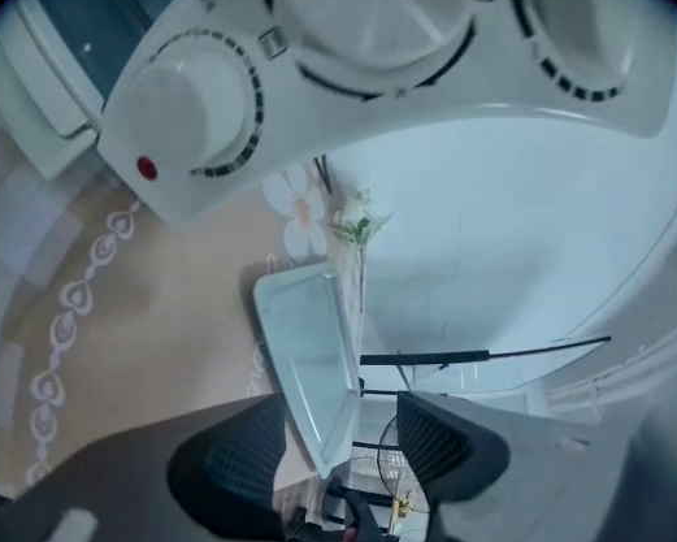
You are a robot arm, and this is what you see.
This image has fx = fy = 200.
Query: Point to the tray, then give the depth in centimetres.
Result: column 309, row 352, 26 centimetres
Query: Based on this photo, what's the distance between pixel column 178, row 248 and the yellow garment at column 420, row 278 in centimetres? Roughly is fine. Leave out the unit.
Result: can't see any yellow garment
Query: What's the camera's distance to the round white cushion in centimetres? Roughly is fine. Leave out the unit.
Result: not in frame
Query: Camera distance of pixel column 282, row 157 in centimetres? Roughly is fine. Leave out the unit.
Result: 6
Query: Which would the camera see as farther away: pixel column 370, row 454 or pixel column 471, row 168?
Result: pixel column 370, row 454
